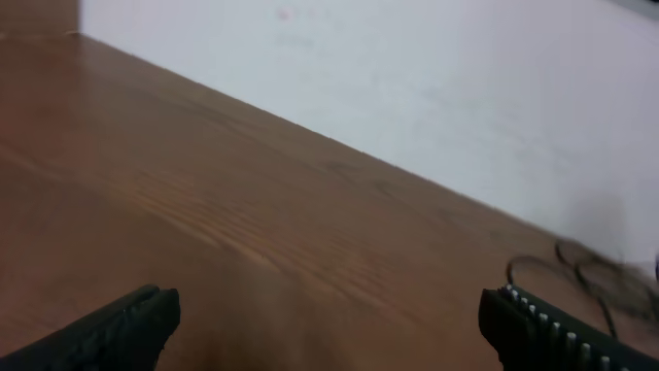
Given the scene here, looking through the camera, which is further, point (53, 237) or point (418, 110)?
point (418, 110)

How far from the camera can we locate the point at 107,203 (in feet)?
1.032

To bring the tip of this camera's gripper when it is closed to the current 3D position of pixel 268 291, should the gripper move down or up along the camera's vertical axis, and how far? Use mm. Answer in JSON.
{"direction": "down", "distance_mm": 60}

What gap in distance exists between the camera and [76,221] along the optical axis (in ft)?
0.940

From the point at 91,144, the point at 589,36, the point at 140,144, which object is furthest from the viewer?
the point at 589,36

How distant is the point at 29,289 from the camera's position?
0.229 metres

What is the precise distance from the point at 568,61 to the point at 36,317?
26.83 inches

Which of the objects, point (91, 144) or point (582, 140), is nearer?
point (91, 144)

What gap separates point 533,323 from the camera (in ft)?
0.238

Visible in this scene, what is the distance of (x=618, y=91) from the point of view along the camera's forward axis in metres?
0.511

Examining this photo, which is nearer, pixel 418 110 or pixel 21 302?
pixel 21 302

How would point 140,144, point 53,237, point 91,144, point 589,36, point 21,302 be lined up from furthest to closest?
1. point 589,36
2. point 140,144
3. point 91,144
4. point 53,237
5. point 21,302

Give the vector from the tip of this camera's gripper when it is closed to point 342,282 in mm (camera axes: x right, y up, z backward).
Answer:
(11, -65, -244)

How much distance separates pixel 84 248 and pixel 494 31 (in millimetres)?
578

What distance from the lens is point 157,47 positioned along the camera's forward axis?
60.2 cm

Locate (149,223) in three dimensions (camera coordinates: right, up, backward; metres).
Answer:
(-0.172, -0.035, -0.313)

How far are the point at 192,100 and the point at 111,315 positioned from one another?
54.1cm

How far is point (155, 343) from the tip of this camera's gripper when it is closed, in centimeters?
4.5

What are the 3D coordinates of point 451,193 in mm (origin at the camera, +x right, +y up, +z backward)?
(220, -14, -617)

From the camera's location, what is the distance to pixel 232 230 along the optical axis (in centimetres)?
34.4

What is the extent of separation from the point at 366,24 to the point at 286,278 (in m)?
0.414

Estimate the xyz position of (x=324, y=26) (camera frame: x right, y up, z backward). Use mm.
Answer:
(-12, 258, -538)

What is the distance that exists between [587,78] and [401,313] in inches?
18.56

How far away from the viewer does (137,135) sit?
0.419 m

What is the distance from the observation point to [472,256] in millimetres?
470

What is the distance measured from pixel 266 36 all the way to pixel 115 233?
1.334ft

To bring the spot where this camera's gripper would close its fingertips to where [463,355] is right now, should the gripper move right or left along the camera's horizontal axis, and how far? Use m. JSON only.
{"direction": "right", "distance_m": 0.128}
